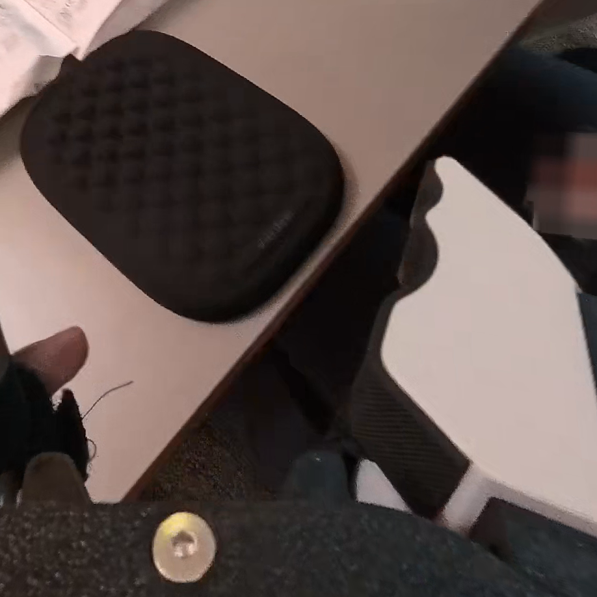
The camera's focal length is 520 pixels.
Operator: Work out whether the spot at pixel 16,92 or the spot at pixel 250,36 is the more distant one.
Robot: the spot at pixel 250,36
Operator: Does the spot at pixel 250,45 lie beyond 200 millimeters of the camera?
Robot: yes
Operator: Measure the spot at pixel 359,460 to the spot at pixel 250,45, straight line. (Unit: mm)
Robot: 239 millimeters
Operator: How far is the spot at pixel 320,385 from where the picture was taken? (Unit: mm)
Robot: 408 millimeters
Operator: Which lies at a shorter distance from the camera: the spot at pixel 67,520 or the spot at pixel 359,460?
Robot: the spot at pixel 67,520
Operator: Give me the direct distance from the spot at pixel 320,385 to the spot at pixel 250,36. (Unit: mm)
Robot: 247 millimeters
